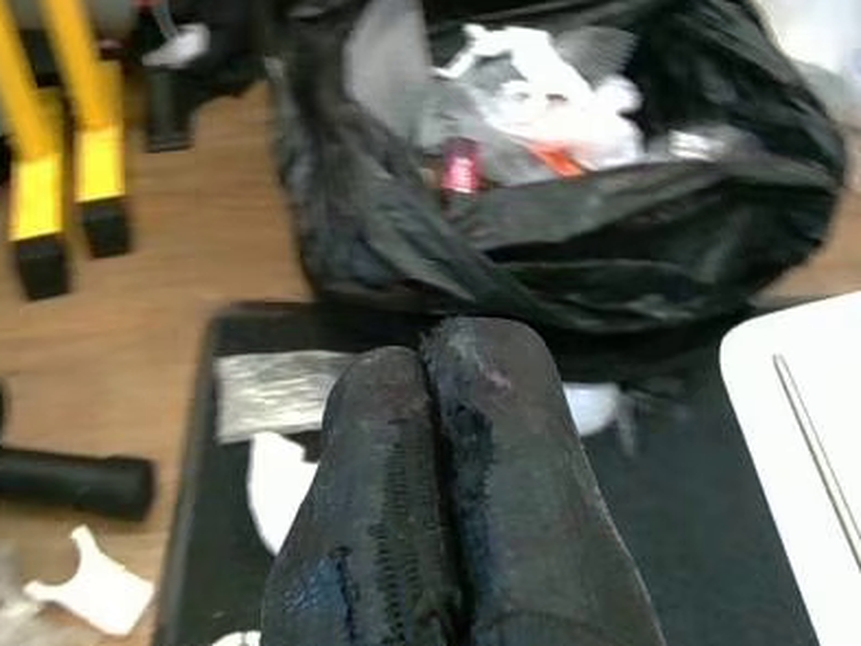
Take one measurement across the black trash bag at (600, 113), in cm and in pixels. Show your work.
Actual size ≈ 48.5 cm
Endpoints: (276, 156), (806, 87)
Size in the image = √((806 - 276)² + (156 - 87)²) = 534 px
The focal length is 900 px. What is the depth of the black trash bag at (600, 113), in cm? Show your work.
Distance = focal length × actual size / size in the image = 900 × 48.5 / 534 = 81.7 cm
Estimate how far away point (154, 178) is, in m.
1.109
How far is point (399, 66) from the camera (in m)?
0.864
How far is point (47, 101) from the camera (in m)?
1.094
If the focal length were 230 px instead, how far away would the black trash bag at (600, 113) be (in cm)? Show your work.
Distance = focal length × actual size / size in the image = 230 × 48.5 / 534 = 20.9 cm
